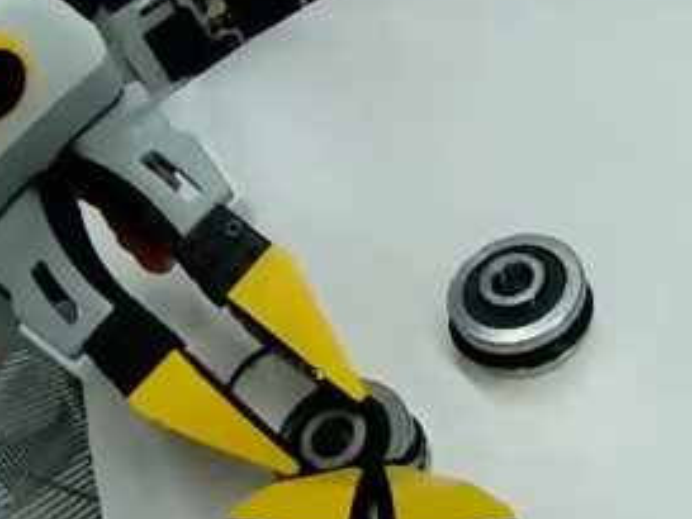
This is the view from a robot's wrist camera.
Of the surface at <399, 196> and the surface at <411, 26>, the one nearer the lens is the surface at <399, 196>.
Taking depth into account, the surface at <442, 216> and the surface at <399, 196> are 0.03 m apart.
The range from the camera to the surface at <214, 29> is 3.29 m.
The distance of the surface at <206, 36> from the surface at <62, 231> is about 3.57 m.
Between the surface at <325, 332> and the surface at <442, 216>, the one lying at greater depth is the surface at <442, 216>.
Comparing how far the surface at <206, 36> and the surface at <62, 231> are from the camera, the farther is the surface at <206, 36>.
